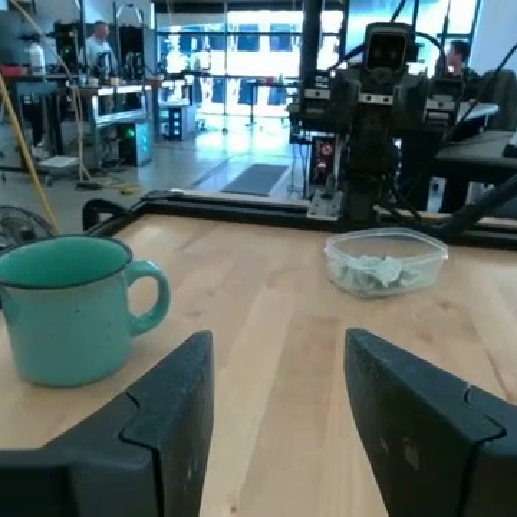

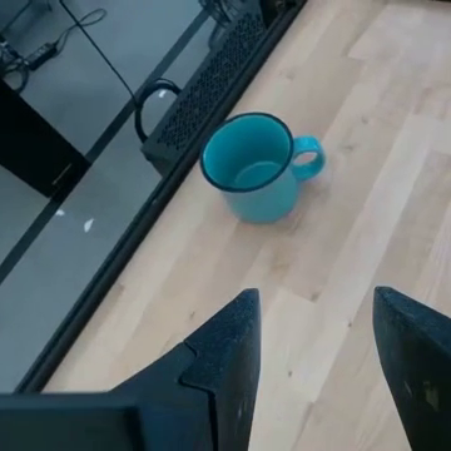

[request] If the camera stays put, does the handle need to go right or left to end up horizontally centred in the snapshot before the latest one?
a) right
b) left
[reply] a
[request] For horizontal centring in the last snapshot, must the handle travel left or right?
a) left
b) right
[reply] a
